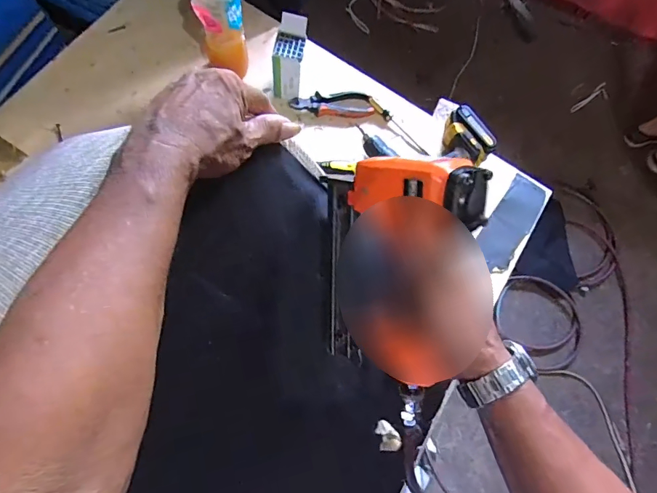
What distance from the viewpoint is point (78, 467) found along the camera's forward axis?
0.645 feet

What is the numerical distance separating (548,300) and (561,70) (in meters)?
0.831

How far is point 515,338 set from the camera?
1.206 metres

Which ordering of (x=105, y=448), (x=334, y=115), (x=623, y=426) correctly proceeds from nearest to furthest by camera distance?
(x=105, y=448)
(x=334, y=115)
(x=623, y=426)

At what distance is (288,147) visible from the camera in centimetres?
41.4

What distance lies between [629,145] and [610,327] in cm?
61.6

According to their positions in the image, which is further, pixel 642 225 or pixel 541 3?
pixel 541 3

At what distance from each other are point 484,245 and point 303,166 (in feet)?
1.608

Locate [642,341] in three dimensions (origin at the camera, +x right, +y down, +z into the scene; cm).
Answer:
(94.4, 28.5, 124.7)

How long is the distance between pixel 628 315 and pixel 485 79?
0.899 m

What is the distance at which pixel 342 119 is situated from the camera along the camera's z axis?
853 mm

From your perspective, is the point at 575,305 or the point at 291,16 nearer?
the point at 291,16

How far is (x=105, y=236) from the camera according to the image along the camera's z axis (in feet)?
0.819

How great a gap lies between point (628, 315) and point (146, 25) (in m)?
1.489

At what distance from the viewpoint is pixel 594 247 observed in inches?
52.37

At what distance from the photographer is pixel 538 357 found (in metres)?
1.214

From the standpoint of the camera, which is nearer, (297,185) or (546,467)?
(546,467)

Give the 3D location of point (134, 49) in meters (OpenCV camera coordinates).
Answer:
(-0.384, -0.391, 0.862)

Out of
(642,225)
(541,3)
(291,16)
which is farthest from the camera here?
(541,3)

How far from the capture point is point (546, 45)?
146.5cm

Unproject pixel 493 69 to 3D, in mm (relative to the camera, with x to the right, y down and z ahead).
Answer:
(581, -621, 1474)

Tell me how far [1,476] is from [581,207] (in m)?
1.584

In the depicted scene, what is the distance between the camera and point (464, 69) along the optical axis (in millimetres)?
1489
